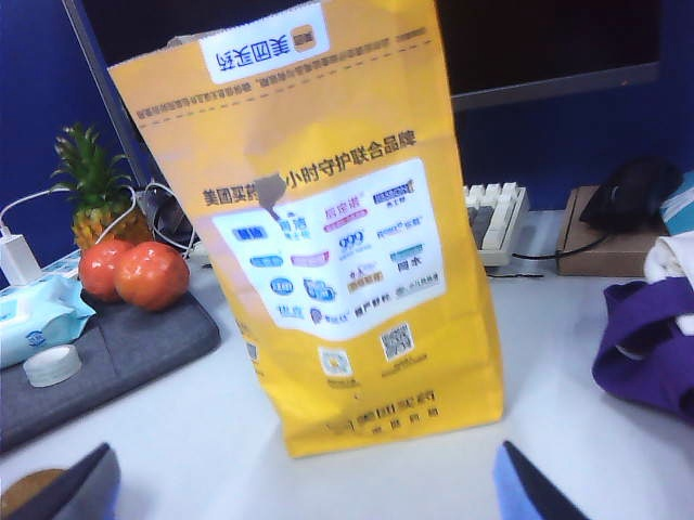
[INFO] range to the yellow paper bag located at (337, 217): 9.7 inches.
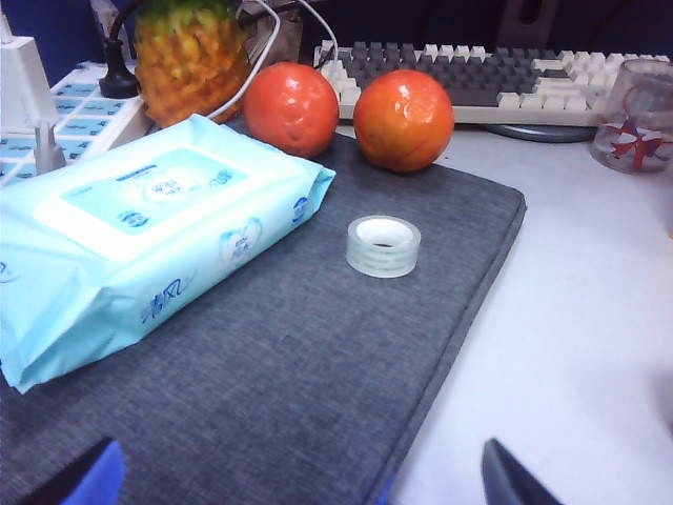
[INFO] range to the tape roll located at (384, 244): 11.5 inches.
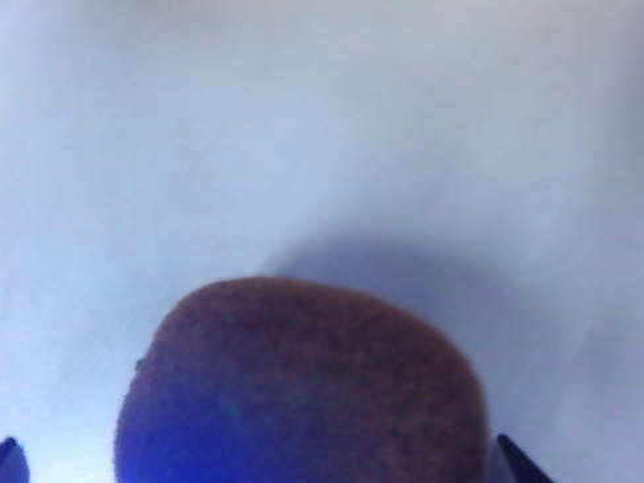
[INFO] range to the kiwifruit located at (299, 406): 4.0 inches.
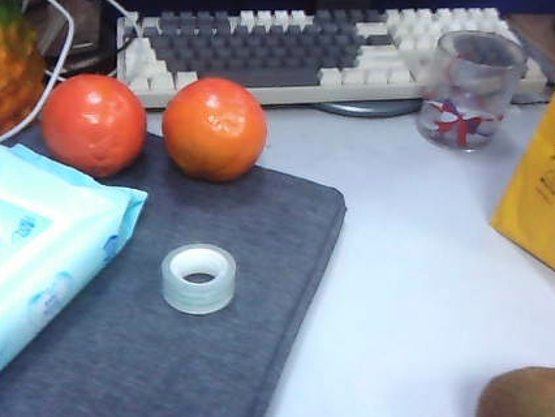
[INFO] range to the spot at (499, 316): 16.3 inches.
